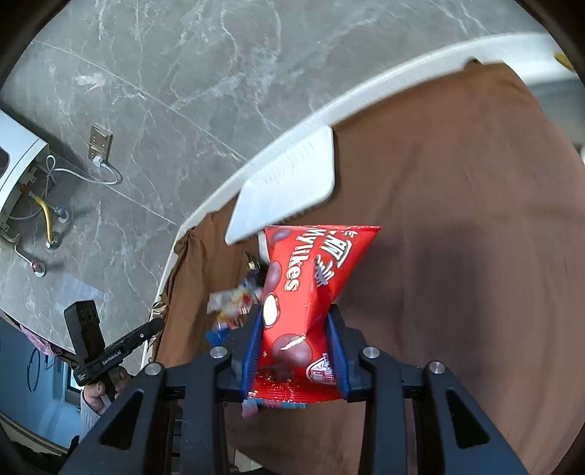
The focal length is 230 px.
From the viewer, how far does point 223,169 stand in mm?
543

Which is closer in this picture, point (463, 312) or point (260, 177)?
point (463, 312)

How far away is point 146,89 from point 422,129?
0.545 meters

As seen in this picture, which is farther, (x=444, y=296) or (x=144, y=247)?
(x=144, y=247)

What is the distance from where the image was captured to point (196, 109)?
37.8 centimetres

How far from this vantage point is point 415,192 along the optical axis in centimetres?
22.9

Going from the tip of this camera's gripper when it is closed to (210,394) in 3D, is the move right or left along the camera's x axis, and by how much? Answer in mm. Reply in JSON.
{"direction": "left", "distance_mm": 27}

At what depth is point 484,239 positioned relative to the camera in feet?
0.504

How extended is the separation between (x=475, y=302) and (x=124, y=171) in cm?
87.0

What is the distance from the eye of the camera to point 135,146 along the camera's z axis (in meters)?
0.458

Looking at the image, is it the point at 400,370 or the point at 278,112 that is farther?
the point at 278,112

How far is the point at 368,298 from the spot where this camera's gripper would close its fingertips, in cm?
12.4

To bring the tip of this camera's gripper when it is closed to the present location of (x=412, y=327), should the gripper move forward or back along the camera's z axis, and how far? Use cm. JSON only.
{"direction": "forward", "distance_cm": 4.9}

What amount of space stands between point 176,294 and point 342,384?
717 mm

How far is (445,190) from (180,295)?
2.293 ft

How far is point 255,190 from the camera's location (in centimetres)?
53.8

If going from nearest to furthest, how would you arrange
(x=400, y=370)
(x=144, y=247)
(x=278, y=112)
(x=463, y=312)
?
(x=400, y=370) < (x=463, y=312) < (x=278, y=112) < (x=144, y=247)

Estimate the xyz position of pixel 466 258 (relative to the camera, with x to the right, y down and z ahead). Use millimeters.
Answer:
(162, 5, 163)

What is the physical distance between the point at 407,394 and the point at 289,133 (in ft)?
1.563

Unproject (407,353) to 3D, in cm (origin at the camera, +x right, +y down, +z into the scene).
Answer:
(10.4, 9.3, 17.1)

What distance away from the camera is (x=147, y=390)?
0.052 metres

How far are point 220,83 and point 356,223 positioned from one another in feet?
1.216

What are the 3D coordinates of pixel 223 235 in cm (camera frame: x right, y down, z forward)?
(-18.0, -4.4, 56.0)

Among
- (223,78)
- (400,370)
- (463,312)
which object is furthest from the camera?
(223,78)

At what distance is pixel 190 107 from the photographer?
0.373 metres

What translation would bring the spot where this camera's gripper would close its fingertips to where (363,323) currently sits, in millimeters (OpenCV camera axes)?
(72, 37, 88)

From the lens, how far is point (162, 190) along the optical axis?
2.062 ft
